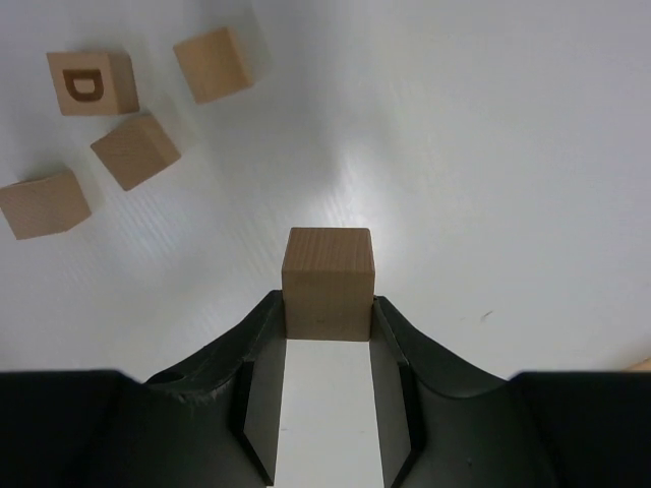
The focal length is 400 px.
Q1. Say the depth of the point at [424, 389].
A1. 66 millimetres

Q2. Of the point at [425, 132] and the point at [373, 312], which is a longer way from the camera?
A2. the point at [425, 132]

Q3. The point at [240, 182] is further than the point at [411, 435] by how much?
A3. 186 millimetres

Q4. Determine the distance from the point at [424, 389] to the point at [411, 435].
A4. 9 millimetres

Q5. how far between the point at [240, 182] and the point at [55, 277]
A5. 143 millimetres

